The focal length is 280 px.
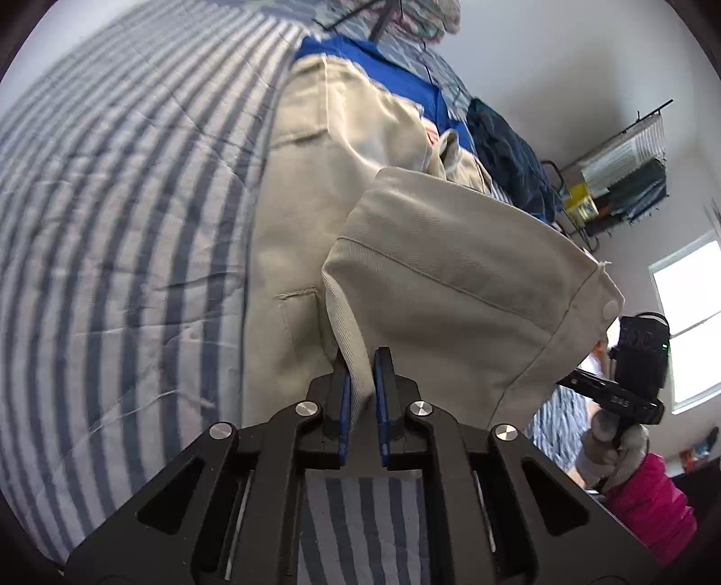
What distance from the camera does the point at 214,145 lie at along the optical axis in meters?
0.15

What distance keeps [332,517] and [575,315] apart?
16.0cm

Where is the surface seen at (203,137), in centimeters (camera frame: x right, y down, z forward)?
(-10.5, -9.9, 14.6)

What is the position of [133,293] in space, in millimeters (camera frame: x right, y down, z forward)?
(-106, 4, 97)

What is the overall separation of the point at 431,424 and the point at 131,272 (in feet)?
0.46

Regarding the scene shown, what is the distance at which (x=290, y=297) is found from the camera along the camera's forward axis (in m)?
0.12

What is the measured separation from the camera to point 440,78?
71.8cm

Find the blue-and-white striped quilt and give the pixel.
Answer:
(113, 216)

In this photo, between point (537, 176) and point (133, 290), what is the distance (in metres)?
0.66

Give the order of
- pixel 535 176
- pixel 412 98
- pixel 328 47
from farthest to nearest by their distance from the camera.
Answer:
1. pixel 535 176
2. pixel 412 98
3. pixel 328 47

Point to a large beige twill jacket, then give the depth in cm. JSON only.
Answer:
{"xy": [289, 234], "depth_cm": 12.7}

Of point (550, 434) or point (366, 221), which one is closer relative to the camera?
point (366, 221)

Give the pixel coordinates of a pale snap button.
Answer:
(611, 307)

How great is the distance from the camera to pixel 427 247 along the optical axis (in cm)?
11.1

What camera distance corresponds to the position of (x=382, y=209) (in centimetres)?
11.4

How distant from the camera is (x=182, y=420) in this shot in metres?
0.09

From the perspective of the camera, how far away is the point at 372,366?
11.3 cm

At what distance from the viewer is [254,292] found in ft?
0.39

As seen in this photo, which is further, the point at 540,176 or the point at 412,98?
the point at 540,176

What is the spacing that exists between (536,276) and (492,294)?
2.2cm

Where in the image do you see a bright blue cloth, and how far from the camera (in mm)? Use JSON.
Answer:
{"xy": [388, 68], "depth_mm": 367}
